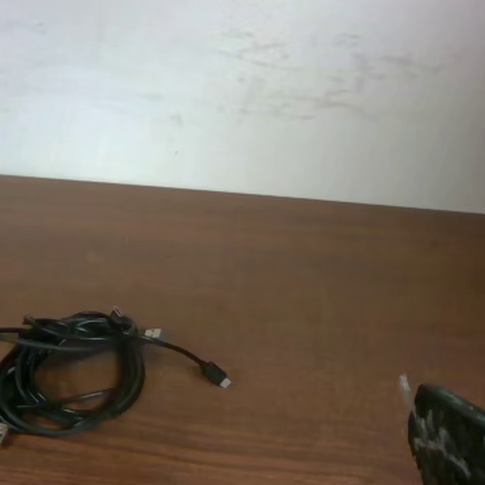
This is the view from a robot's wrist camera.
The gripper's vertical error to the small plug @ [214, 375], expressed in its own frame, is 0.151 meters down.
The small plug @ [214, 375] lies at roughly 0.319 meters from the camera.
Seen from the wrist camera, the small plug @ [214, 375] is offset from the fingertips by 0.007 meters to the right.
